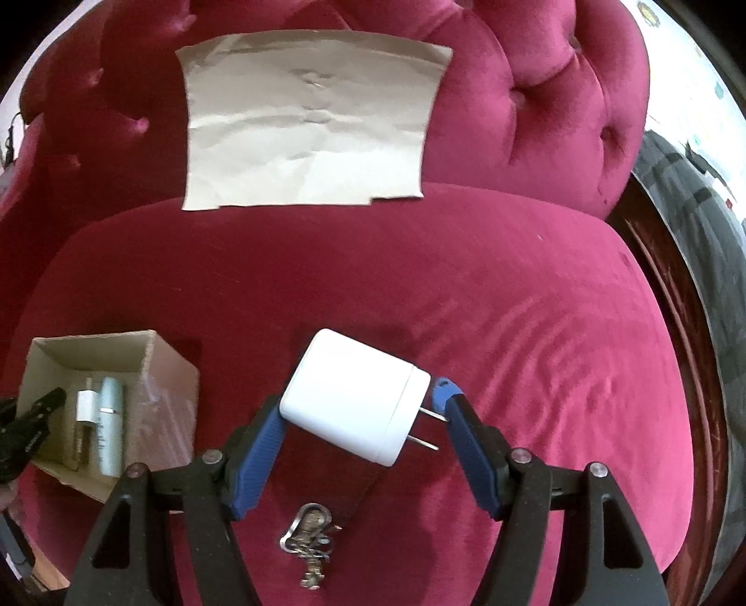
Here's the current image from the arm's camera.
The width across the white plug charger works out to 5 cm.
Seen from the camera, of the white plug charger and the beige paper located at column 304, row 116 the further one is the beige paper.
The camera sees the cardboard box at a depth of 15 cm.
